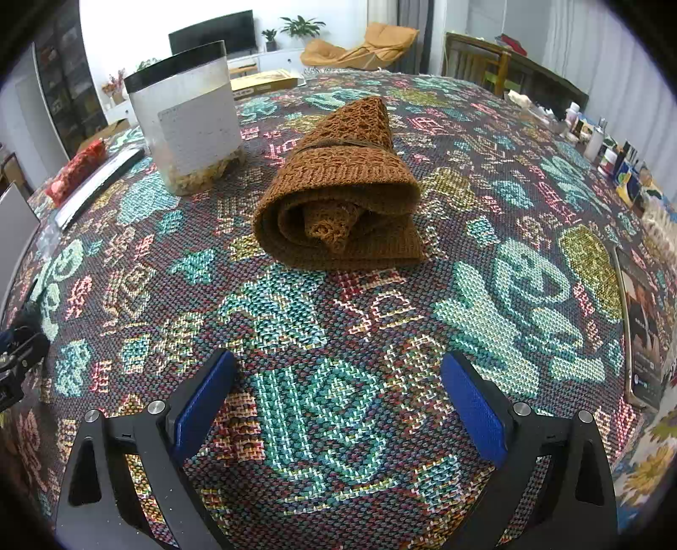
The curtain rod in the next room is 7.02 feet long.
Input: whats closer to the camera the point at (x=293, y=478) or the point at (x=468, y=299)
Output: the point at (x=293, y=478)
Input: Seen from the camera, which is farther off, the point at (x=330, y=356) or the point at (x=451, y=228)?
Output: the point at (x=451, y=228)
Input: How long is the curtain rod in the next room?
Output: 7.02 feet
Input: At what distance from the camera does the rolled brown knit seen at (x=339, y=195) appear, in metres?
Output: around 0.103 m
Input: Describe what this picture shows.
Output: A gripper with blue pads reaches over a table with a colorful patterned cloth, where a rolled brown knitted item sits near a clear container with a black lid, with a living room in the background.
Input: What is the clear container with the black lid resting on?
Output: The patterned tablecloth
